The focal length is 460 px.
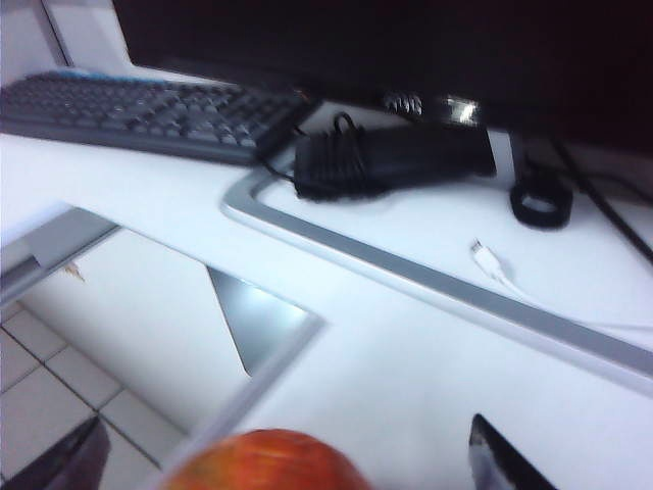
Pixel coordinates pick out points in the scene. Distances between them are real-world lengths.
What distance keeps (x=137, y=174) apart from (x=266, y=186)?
0.132 m

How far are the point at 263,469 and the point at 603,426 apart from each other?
0.150m

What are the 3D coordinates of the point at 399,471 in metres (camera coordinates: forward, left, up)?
(0.188, -0.027, -0.092)

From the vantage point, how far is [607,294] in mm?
253

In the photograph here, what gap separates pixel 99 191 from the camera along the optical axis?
1.308ft

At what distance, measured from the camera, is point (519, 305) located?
0.245 m

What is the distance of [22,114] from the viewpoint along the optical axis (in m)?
0.508

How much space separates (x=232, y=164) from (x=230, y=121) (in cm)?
4.6

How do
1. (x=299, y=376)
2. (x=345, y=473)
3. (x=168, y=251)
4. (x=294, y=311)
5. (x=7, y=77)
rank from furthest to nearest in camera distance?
(x=7, y=77) > (x=168, y=251) > (x=294, y=311) > (x=299, y=376) > (x=345, y=473)

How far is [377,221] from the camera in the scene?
1.074 ft

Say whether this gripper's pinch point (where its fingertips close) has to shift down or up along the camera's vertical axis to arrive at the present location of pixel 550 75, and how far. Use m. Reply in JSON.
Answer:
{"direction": "up", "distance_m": 0.114}

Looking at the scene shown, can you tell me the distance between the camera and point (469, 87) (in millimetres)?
237

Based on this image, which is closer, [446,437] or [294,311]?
[446,437]

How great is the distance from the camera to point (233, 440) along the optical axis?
0.466 feet

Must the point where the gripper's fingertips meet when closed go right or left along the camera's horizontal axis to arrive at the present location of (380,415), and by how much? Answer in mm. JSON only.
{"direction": "right", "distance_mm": 30}

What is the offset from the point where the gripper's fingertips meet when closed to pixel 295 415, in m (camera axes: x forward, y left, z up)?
(0.116, 0.008, -0.041)

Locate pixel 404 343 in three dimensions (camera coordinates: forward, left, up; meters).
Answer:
(0.239, -0.037, -0.052)

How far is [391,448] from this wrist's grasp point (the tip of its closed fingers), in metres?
0.116

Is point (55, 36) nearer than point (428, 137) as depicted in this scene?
No

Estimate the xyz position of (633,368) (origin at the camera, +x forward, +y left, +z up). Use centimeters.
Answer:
(21.3, -13.7, -5.7)

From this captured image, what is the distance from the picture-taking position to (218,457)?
135 millimetres

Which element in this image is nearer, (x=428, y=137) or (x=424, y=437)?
(x=424, y=437)

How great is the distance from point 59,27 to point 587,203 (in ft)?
2.739

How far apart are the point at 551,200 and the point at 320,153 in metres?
0.164

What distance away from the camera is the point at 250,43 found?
31.1 cm

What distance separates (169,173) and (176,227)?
3.62 inches

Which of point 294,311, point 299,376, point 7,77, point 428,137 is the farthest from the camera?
point 7,77
